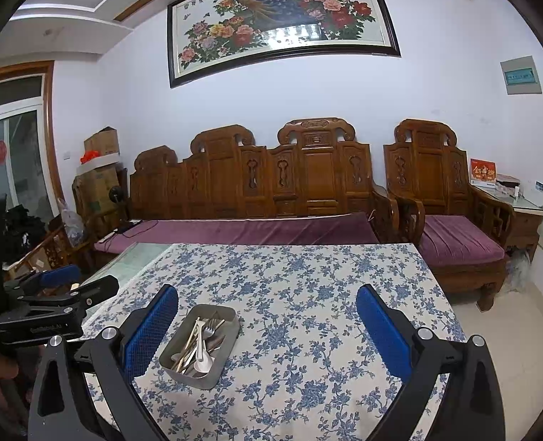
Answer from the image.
Check if the white spoon at pixel x=203, y=364 is closer to camera than the matching armchair at pixel x=447, y=214.
Yes.
How far does the rectangular metal tray at pixel x=230, y=334 lie from the point of view of this shot? Answer in mm.
431 mm.
From the camera's point of view, which is nearer: the surface at x=429, y=205 or the surface at x=266, y=283?
The surface at x=266, y=283.
Is the surface at x=393, y=68 less than 2000 mm out from the lens?
Yes.
What's the as-the-crow-flies distance from the white spoon at pixel x=203, y=364 to the surface at x=302, y=45? Answer in mm.
1759 mm.
At what distance from the camera does the surface at x=421, y=233 appear? Answer in mm.
795 mm.
